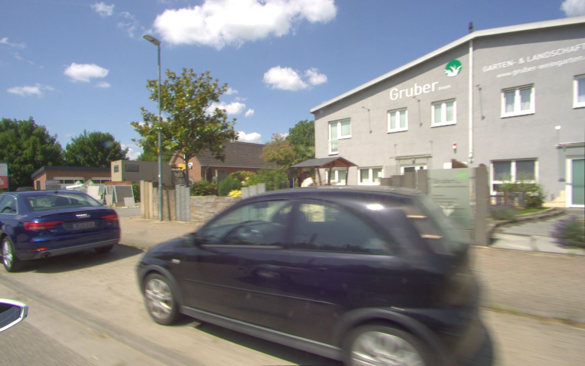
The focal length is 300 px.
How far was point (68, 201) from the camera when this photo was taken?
279 inches

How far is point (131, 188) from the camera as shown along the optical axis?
20082mm

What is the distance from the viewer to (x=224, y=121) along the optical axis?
12.3 metres

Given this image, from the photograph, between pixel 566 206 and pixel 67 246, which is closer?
pixel 67 246

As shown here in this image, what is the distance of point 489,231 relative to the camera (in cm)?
701

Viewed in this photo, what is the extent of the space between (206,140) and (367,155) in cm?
1017

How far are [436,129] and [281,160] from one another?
8.33m

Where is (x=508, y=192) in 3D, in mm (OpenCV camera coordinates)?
(7908, 135, 10963)

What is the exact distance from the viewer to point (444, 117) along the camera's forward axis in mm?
15503

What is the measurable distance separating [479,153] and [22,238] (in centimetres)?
1664

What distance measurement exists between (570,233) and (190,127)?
37.0 ft

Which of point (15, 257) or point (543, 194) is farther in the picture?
point (543, 194)

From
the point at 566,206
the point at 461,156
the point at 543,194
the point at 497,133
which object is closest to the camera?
the point at 543,194

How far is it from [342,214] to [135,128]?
12.5m

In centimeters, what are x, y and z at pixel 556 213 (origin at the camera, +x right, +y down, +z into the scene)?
(854, 79, 969)

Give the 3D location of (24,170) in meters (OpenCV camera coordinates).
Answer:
(-30.98, -2.07, 34.50)

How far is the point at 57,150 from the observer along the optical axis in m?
36.8

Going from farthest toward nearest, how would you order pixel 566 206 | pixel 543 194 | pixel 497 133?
pixel 497 133 > pixel 566 206 > pixel 543 194

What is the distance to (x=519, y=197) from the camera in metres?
10.5

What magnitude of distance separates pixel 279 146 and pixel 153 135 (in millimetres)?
6825

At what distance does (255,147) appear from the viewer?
40.2m

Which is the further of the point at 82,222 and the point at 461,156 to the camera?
the point at 461,156

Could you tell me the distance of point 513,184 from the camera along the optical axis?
37.5ft
